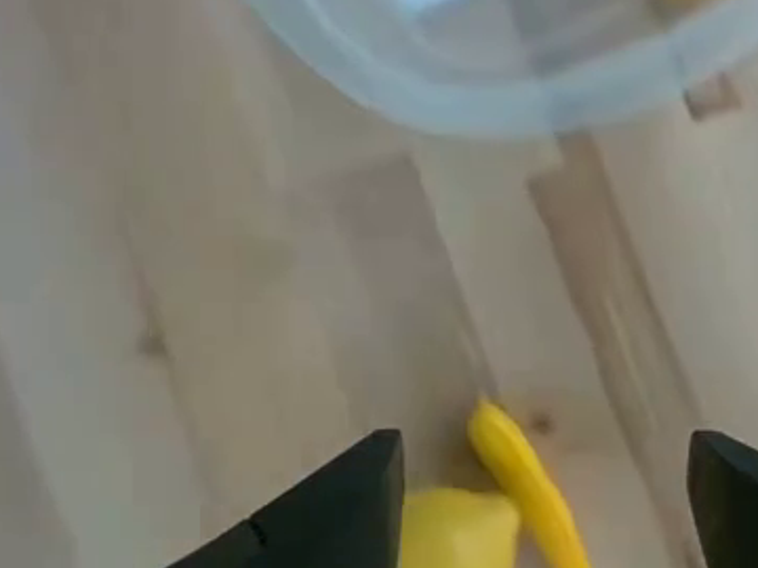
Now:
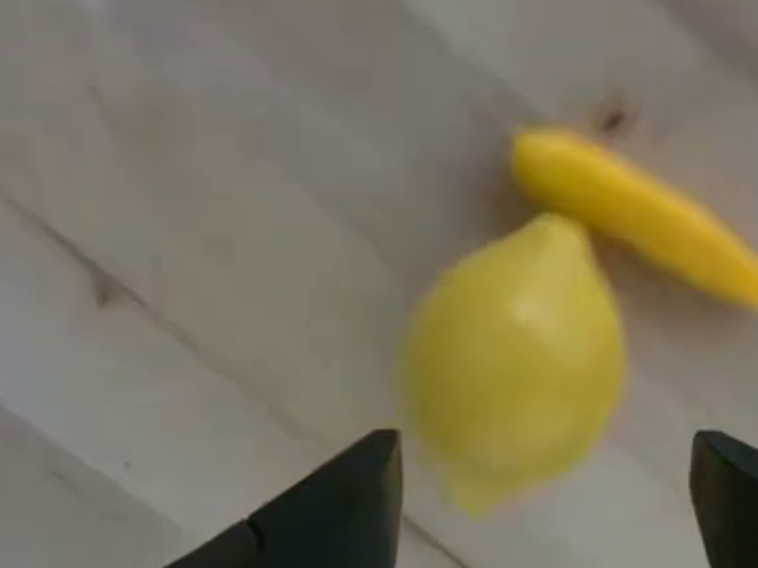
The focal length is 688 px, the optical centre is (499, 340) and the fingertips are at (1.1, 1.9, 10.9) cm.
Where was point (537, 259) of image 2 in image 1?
[484, 516]
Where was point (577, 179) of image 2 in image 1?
[510, 459]
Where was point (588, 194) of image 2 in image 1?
[513, 472]
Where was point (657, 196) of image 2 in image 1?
[548, 492]
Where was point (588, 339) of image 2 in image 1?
out of view
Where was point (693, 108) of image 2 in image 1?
[590, 442]
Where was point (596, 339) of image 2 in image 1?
out of view
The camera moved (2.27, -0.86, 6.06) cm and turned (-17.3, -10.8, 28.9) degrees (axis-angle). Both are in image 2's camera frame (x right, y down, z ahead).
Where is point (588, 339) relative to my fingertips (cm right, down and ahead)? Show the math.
Match in image 1: out of view, so can't triangulate
Estimated depth: about 12.2 cm
Right of the camera = (x - centre x) * depth / focal length = (588 - 499) * 12.2 / 688 = 1.6 cm
Down from the camera = (y - centre y) * depth / focal length = (339 - 340) * 12.2 / 688 = 0.0 cm
From the fingertips = (right, down, depth) - fingertips = (1.6, 0.0, 12.2) - (1.1, 1.9, 10.9) = (0.5, -1.9, 1.3) cm
Between the fingers? no
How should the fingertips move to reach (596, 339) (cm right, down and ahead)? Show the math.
Match in image 1: out of view, so can't triangulate
Estimated depth: about 12.3 cm
Right of the camera = (x - centre x) * depth / focal length = (596 - 499) * 12.3 / 688 = 1.7 cm
Down from the camera = (y - centre y) * depth / focal length = (339 - 340) * 12.3 / 688 = 0.0 cm
From the fingertips = (right, down, depth) - fingertips = (1.7, 0.0, 12.3) - (1.1, 1.9, 10.9) = (0.6, -1.9, 1.4) cm
Between the fingers? no
